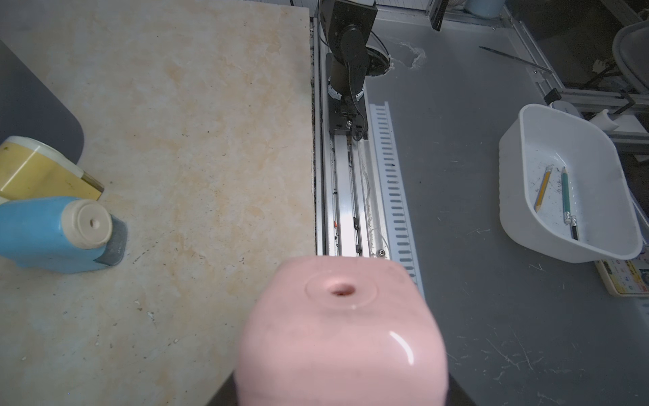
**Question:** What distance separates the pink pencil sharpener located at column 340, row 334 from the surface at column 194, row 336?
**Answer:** About 0.271 meters apart.

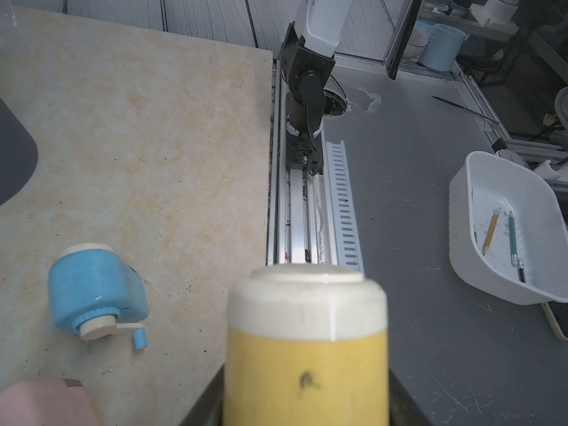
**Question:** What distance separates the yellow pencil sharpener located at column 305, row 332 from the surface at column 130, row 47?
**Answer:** About 0.693 meters apart.

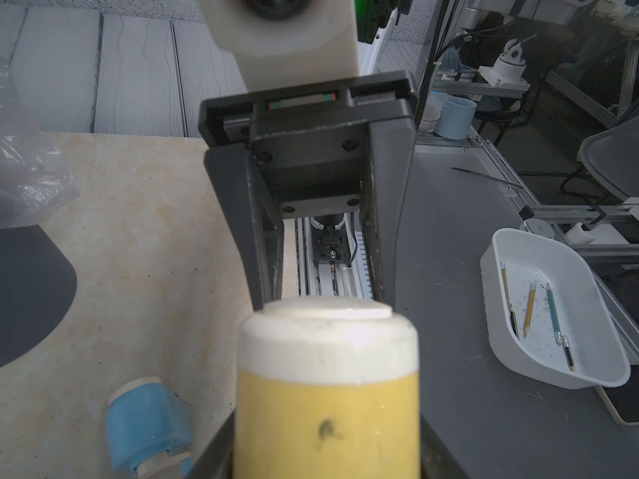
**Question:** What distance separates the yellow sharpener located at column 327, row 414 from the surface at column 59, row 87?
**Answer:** About 0.882 meters apart.

